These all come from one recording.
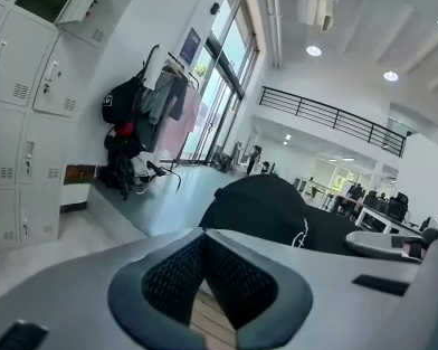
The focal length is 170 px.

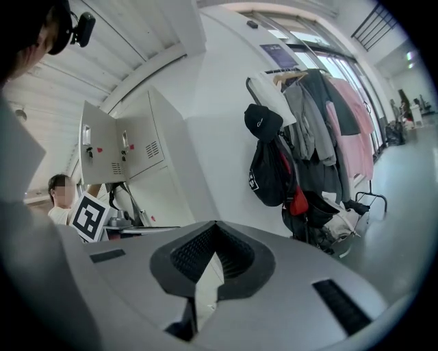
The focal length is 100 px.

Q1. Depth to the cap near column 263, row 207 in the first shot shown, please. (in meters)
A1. 0.22m

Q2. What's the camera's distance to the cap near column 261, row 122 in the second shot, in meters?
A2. 0.49m

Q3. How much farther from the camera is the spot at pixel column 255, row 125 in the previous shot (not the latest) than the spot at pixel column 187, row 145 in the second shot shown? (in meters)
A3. 6.39m

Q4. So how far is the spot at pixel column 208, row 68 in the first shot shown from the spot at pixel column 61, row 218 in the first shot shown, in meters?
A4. 3.46m

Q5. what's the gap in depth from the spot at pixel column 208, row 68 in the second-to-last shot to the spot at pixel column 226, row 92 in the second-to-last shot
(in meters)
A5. 1.21m

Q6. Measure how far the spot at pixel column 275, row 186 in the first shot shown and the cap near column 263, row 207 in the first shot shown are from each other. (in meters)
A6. 0.05m

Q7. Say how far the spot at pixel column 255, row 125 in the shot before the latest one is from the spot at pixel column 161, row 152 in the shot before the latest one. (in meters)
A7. 5.59m

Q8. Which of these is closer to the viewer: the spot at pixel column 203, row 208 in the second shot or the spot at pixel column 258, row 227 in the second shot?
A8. the spot at pixel column 203, row 208 in the second shot

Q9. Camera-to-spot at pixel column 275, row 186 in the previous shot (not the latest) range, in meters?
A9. 0.25m

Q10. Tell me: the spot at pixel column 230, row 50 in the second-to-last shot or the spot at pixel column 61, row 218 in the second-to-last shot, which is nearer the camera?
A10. the spot at pixel column 61, row 218 in the second-to-last shot

